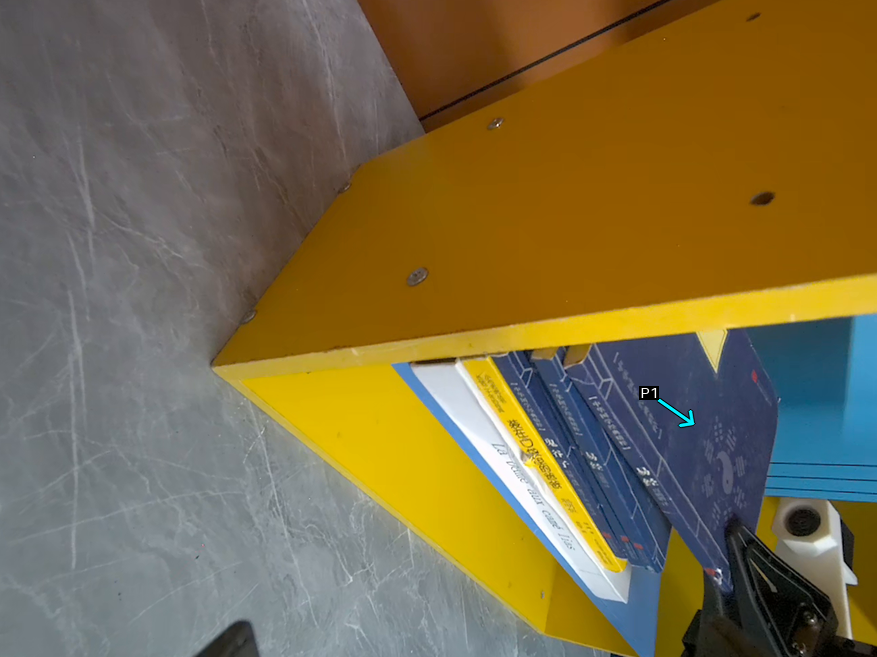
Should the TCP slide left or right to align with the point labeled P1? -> right
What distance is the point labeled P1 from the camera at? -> approx. 8.7 in
